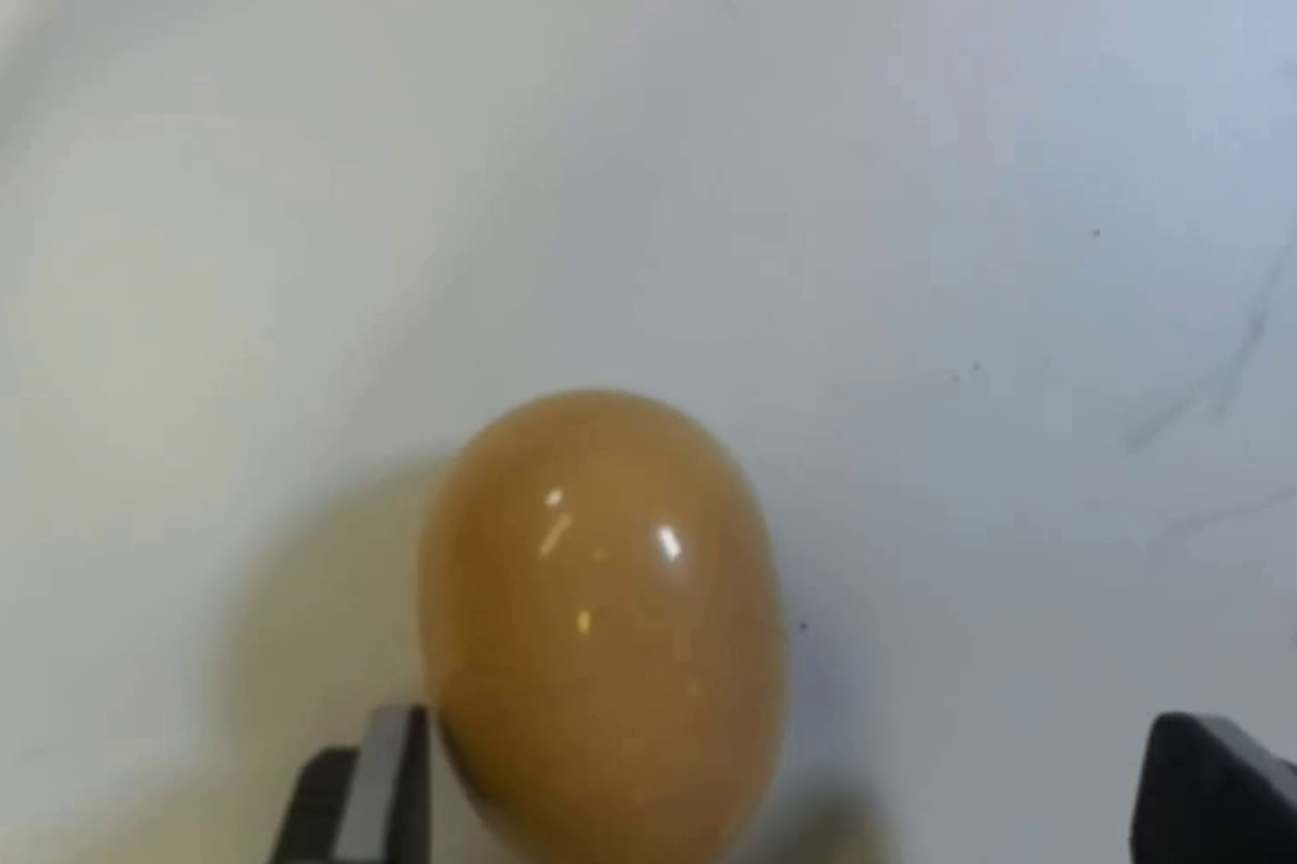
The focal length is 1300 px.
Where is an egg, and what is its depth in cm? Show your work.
Pixel: (598, 568)
Edges: (424, 669), (783, 627)
Size in the image = √((783 − 424)² + (669 − 627)²) = 361 px
True size ≈ 4.3 cm
Depth = focal length × true size / size in the image = 1300 × 4.3 / 361 = 15.5 cm
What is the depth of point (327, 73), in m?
0.171
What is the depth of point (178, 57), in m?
0.170
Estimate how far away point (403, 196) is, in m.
0.173
